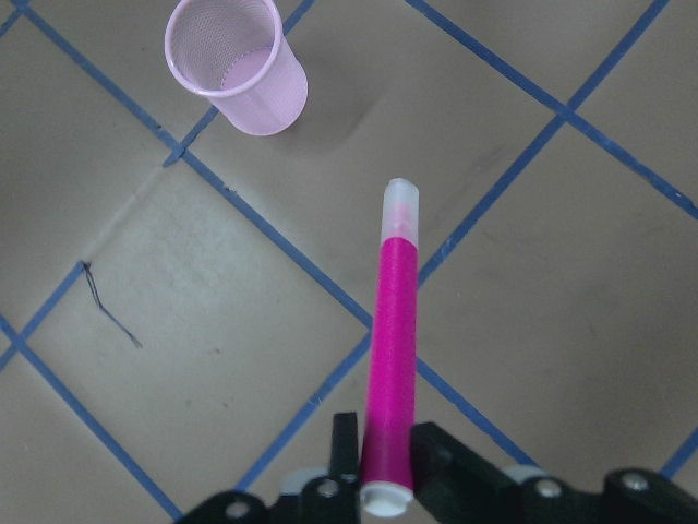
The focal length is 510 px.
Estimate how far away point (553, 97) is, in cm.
42.7
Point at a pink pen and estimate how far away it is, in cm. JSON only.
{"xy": [386, 474], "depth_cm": 13.8}
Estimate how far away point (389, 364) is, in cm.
16.5
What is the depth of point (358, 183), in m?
0.447
